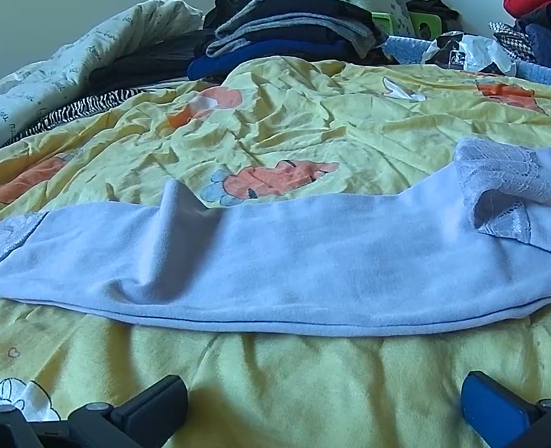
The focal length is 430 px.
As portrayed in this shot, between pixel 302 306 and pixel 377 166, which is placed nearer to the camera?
pixel 302 306

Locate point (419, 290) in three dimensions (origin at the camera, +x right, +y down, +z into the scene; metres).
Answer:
(0.061, 0.027, 0.171)

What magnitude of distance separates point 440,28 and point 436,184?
2.208 m

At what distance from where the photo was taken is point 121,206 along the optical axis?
253 mm

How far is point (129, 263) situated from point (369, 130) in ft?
0.776

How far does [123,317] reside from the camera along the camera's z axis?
0.170 metres

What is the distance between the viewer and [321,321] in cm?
16.2

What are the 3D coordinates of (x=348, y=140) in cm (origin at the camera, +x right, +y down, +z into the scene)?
(5.9, -7.0, 34.3)

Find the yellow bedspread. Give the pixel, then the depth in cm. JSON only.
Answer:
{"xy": [306, 411], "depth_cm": 13.1}

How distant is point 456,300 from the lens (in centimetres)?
16.1

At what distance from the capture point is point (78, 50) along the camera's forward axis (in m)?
0.818

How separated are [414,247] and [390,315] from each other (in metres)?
0.053

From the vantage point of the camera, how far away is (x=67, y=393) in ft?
0.462

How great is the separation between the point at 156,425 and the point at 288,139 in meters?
0.279

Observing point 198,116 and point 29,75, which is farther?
point 29,75

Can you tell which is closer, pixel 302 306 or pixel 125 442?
pixel 125 442

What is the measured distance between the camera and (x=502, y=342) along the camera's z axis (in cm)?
14.6

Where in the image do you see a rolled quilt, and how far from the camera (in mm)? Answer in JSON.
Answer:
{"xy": [45, 91], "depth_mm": 696}

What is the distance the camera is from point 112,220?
242 millimetres
